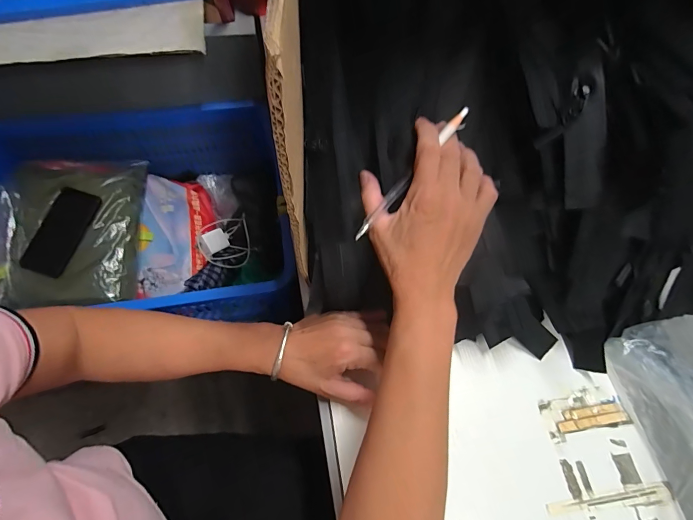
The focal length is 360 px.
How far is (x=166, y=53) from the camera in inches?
22.38

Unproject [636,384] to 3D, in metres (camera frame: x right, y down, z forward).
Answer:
(0.316, 0.135, 0.393)

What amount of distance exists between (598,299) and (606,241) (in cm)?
6.4

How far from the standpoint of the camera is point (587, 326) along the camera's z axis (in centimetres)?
37.0

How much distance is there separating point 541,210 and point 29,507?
0.447m

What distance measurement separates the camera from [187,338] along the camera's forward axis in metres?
0.371

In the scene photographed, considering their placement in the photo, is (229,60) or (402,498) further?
(229,60)

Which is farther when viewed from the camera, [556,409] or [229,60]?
[229,60]

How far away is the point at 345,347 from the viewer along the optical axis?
0.336m

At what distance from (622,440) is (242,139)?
2.648ft

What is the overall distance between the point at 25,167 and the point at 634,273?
101.6cm

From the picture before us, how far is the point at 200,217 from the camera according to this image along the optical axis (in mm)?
819

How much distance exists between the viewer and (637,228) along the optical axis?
1.055 feet

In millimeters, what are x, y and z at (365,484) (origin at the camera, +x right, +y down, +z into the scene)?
(13, 161, 258)

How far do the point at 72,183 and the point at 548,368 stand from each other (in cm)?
87.4

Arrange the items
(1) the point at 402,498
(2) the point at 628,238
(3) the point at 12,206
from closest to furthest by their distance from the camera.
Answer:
(1) the point at 402,498, (2) the point at 628,238, (3) the point at 12,206

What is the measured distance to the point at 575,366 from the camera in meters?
0.395

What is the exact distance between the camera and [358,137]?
1.116 feet

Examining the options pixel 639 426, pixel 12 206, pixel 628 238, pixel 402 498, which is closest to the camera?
pixel 402 498

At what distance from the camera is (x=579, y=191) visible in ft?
1.022

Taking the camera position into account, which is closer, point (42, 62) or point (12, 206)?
point (42, 62)

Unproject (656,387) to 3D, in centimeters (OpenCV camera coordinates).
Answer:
(30.7, 12.7, 35.8)

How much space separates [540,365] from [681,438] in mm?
150
